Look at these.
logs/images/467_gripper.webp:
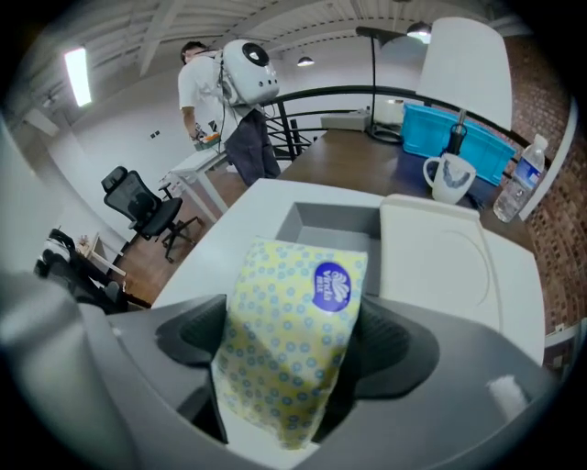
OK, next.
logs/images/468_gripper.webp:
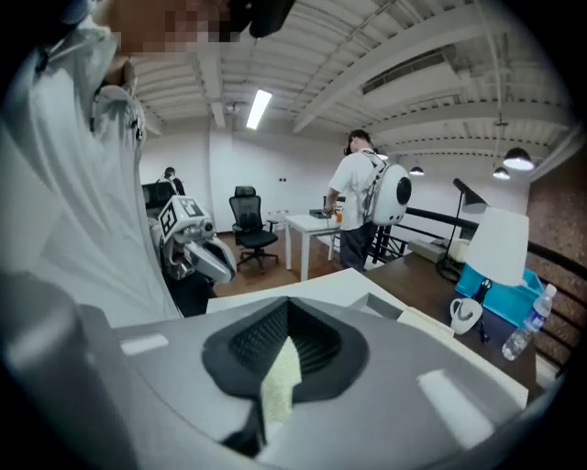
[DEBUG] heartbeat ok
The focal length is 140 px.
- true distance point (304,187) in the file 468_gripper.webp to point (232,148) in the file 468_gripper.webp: 271 centimetres.
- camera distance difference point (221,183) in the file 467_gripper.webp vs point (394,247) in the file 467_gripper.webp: 260 centimetres.
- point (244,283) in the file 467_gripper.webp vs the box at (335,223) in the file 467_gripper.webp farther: The box at (335,223) in the file 467_gripper.webp.
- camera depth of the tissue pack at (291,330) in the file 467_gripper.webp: 7 centimetres.
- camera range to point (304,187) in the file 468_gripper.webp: 486 centimetres.
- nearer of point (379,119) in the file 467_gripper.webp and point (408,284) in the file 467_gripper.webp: Point (408,284) in the file 467_gripper.webp.
